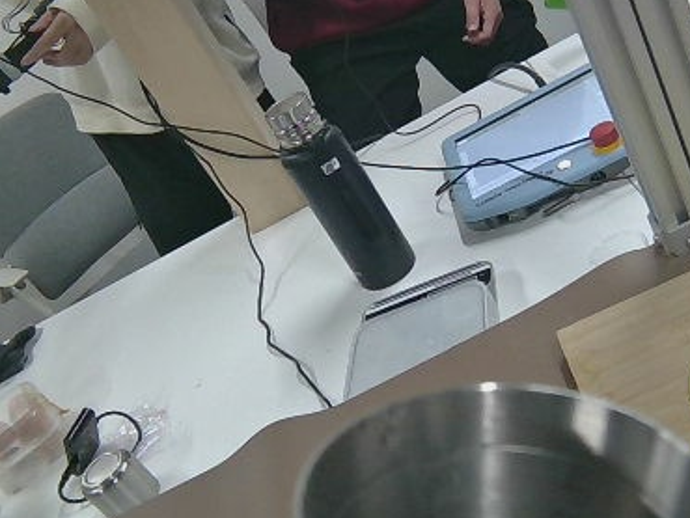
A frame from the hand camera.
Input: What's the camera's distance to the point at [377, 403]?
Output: around 62.7 centimetres
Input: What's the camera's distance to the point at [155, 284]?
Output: around 128.7 centimetres
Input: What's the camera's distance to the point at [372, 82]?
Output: around 159.1 centimetres
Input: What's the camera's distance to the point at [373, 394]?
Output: around 64.0 centimetres
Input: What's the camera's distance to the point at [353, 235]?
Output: around 91.7 centimetres
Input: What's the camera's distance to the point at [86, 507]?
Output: around 91.7 centimetres
